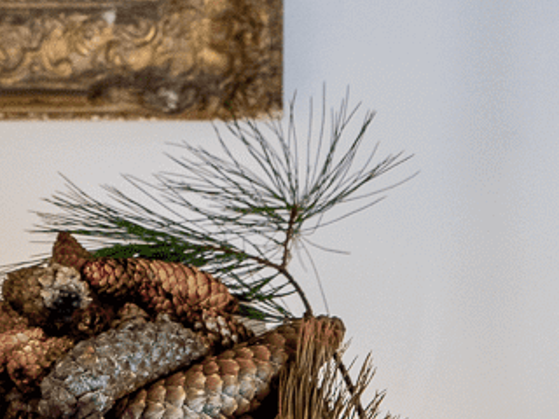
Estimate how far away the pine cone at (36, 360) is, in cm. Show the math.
Edge pixels: (67, 336), (20, 390)
Physical span ≈ 4.6 cm
Apparent span = √((67 - 20)² + (390 - 336)²) = 72 px
Focal length ≈ 3700 px
Depth = focal length · physical span / apparent span = 3700 · 4.6 / 72 = 236.4 cm
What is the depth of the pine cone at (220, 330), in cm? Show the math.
Edge pixels: (192, 318), (255, 336)
Physical span ≈ 4.3 cm
Apparent span = √((255 - 192)² + (336 - 318)²) = 66 px
Depth = focal length · physical span / apparent span = 3700 · 4.3 / 66 = 241.1 cm
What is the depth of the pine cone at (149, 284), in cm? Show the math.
Edge pixels: (80, 268), (237, 302)
Physical span ≈ 10.6 cm
Apparent span = √((237 - 80)² + (302 - 268)²) = 161 px
Depth = focal length · physical span / apparent span = 3700 · 10.6 / 161 = 243.6 cm
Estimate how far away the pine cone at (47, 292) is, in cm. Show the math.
Edge pixels: (2, 284), (76, 330)
Physical span ≈ 5.7 cm
Apparent span = √((76 - 2)² + (330 - 284)²) = 87 px
Depth = focal length · physical span / apparent span = 3700 · 5.7 / 87 = 242.4 cm
